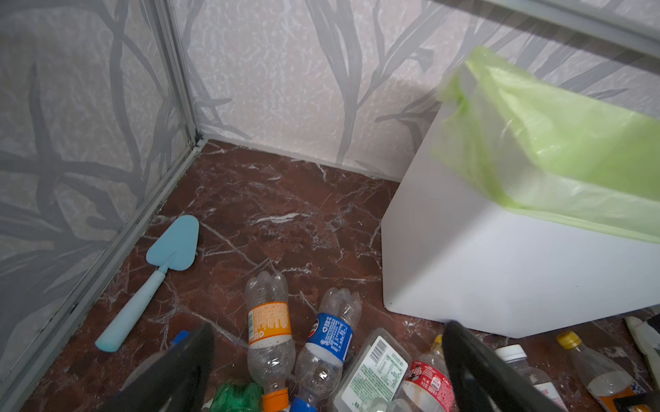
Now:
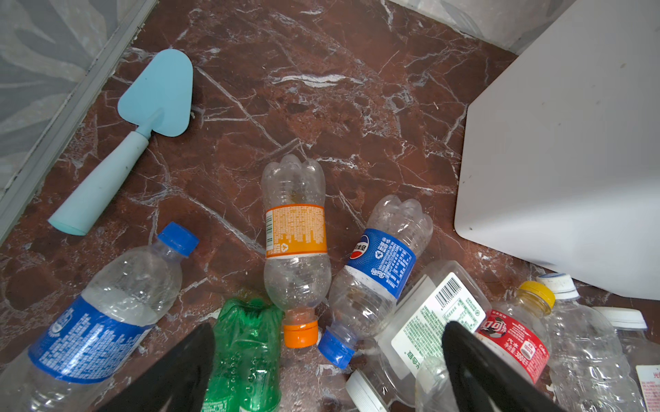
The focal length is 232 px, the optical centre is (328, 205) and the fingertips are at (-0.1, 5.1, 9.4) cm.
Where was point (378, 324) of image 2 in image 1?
[331, 383]
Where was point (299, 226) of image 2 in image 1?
[270, 317]
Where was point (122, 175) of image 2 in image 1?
[146, 302]
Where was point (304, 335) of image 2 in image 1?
[277, 400]
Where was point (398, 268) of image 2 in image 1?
[338, 337]
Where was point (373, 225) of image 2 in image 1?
[321, 310]
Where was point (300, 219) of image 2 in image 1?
[271, 312]
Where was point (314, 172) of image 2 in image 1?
[280, 279]
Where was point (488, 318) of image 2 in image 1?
[411, 367]
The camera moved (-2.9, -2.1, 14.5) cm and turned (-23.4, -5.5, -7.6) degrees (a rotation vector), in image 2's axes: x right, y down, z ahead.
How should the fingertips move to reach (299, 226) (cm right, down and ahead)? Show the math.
Match in image 1: (270, 317)
Lens distortion: small, but non-square pixels can throw off triangulation
Depth by eye ≈ 20.0 cm
Right of the camera = (x − centre x) × depth / focal length = (299 − 328) × 20.0 / 232 = -2.5 cm
Down from the camera = (y − centre y) × depth / focal length = (226 − 205) × 20.0 / 232 = 1.8 cm
Offset = (right, down, depth) − fingertips = (-2.5, 1.8, 20.0) − (-0.1, 5.1, 9.4) = (-2.4, -3.3, 10.6) cm
Between the fingers? no
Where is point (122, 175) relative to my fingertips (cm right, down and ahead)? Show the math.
Match in image 1: (146, 302)
Lens distortion: small
With the camera's turn undone = (146, 302) rotated by (23.4, 5.5, 7.6) degrees = (185, 179)
Disparity in x = 185 − 122 = 63 px
Pixels from centre = 185 − 328 = -143 px
Depth = (focal length × move right − pixels from centre × move ahead) / disparity = (232 × (-2.9) − (-143) × 14.5) / 63 = (-672.8 − (-2073.5)) / 63 = 1400.7 / 63 = 22.2 cm
Right of the camera ≈ -19.8 cm
Down from the camera ≈ -2.6 cm
Offset = (right, down, depth) − fingertips = (-19.8, -2.6, 22.2) − (-0.1, 5.1, 9.4) = (-19.7, -7.7, 12.8) cm
Between the fingers? no
